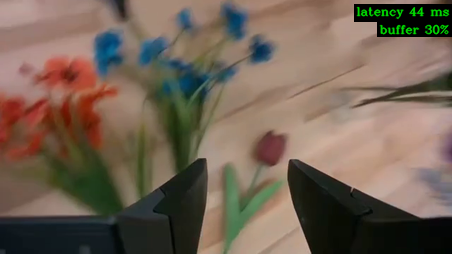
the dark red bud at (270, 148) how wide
Approximately 4.5 centimeters.
